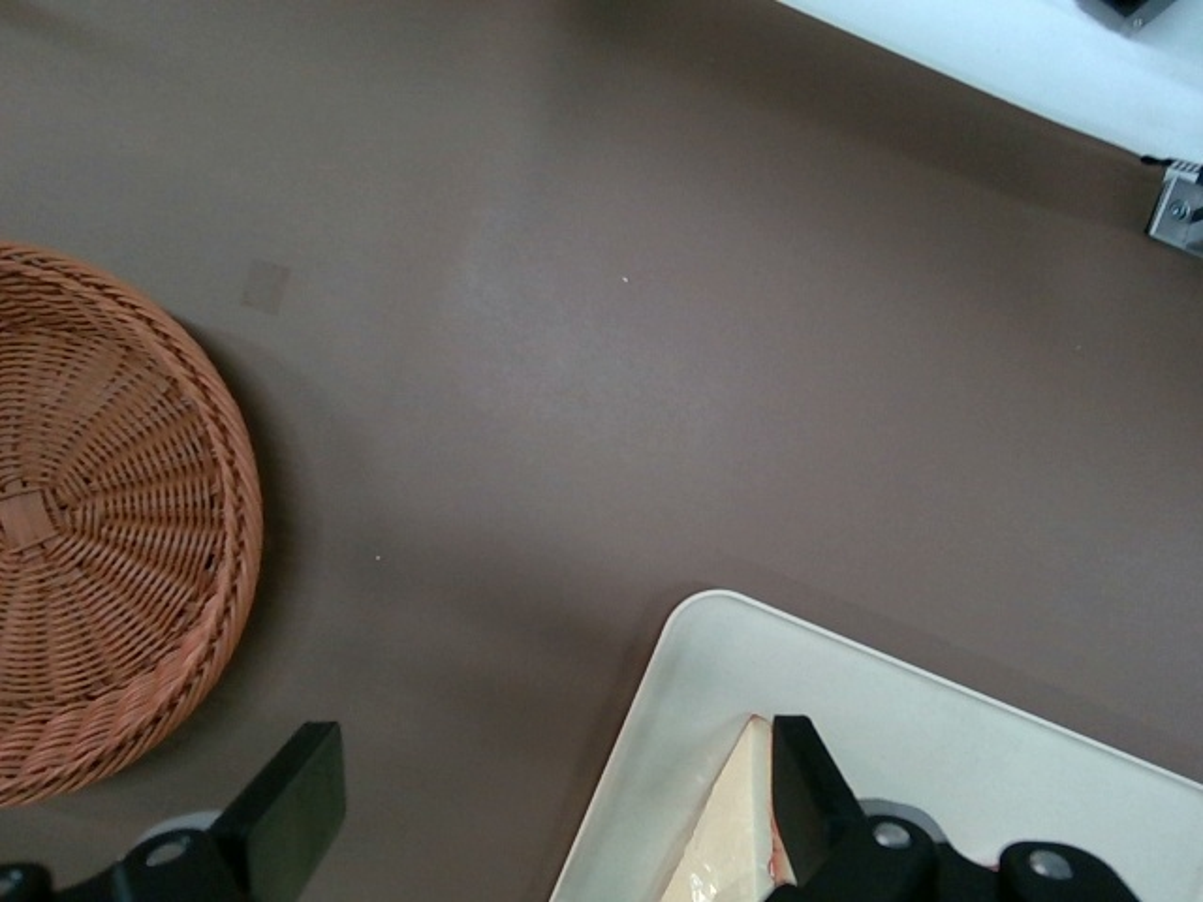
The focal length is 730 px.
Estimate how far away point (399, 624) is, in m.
0.436
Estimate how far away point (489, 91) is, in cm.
44.1
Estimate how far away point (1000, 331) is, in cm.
44.6
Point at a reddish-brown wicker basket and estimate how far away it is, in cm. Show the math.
Pixel: (132, 512)
Edge pixels: (130, 290), (130, 762)
Apparent size = 762 - 290 = 472 px
Real size ≈ 24.6 cm
Depth = focal length * real size / apparent size = 730 * 24.6 / 472 = 38.0 cm
